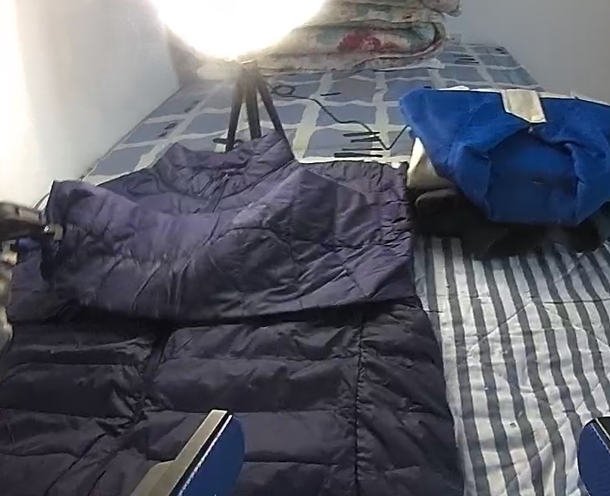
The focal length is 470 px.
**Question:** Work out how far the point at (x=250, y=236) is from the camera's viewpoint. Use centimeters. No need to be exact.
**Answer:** It's about 49 centimeters away.

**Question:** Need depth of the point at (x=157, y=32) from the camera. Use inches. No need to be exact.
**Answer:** Looks like 45 inches.

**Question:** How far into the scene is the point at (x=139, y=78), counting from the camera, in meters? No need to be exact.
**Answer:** 1.08 meters.

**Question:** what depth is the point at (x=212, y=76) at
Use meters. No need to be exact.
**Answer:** Around 1.21 meters.

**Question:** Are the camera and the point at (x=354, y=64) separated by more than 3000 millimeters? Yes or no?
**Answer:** No.

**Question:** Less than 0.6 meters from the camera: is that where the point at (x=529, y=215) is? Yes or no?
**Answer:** Yes.

